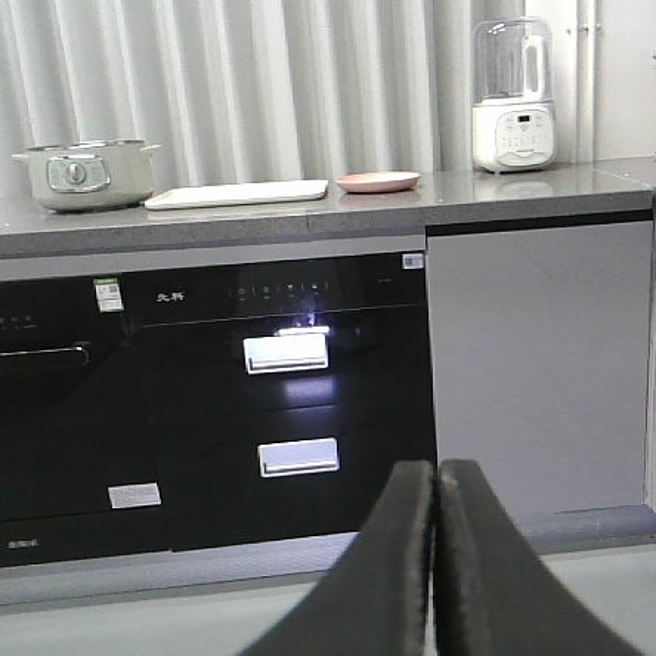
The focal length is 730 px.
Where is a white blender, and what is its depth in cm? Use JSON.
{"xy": [514, 111], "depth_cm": 180.1}
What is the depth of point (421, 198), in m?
1.526
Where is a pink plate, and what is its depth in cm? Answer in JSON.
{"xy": [364, 180], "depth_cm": 164.0}
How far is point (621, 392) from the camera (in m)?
1.603
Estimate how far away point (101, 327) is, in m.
1.452
